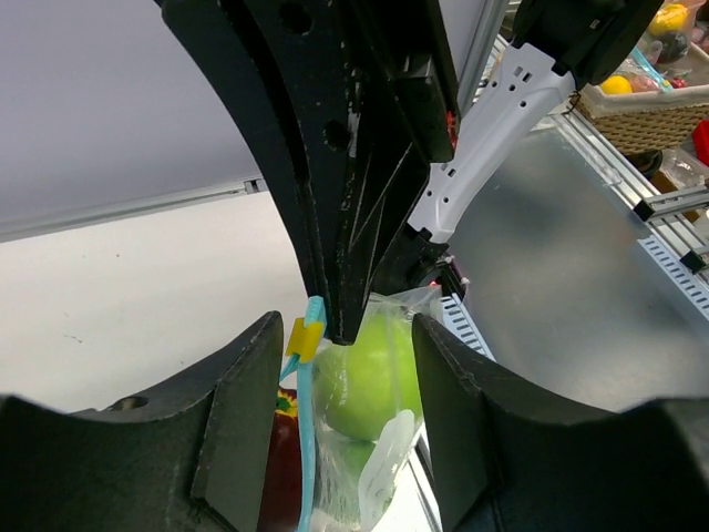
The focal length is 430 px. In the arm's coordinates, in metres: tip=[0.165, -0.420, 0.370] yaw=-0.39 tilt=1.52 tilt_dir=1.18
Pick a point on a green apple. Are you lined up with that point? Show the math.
Green apple: at (366, 381)
Going straight down, the gripper lands at: (346, 350)
Gap right in the image ≈ 0.015 m
Gap up in the image ≈ 0.019 m (measured in the arm's xy plane; from this camera angle, the point appears below the landing spot)
Image right, in the arm's axes = (cos(yaw), sin(yaw)) = (cos(-0.39), sin(-0.39)) = (0.925, -0.380)
Image up, in the arm's axes = (-sin(yaw), cos(yaw)) = (0.380, 0.925)
Move = gap right × image right + gap up × image up = 0.015 × (0.925, -0.380) + 0.019 × (0.380, 0.925) = (0.021, 0.012) m
Goal = tip + move = (0.165, -0.420) + (0.021, 0.012) = (0.186, -0.408) m
Length of the move = √(0.021² + 0.012²) = 0.024 m
Lined up (within 0.02 m)? 0.024 ≥ 0.02, so no
